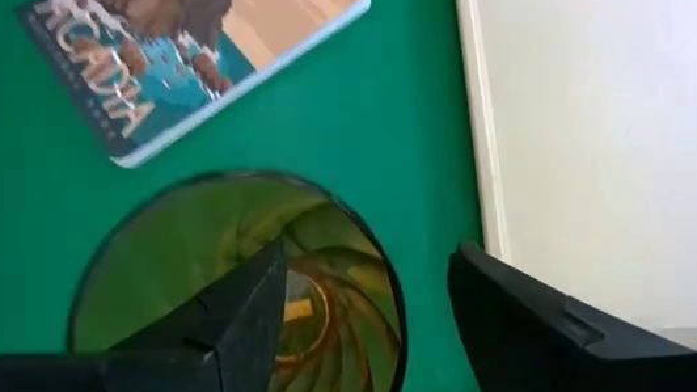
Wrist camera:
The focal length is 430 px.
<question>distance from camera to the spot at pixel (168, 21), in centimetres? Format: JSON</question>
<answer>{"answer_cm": 30.0}</answer>
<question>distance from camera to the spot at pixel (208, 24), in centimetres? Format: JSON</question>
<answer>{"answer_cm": 30.1}</answer>
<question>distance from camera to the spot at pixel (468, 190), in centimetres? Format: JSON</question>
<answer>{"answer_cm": 29.1}</answer>
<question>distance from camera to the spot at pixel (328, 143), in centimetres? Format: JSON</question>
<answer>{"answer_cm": 29.3}</answer>
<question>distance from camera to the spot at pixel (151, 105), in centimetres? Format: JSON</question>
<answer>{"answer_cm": 28.0}</answer>
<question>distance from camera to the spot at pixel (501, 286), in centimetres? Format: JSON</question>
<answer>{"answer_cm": 8.1}</answer>
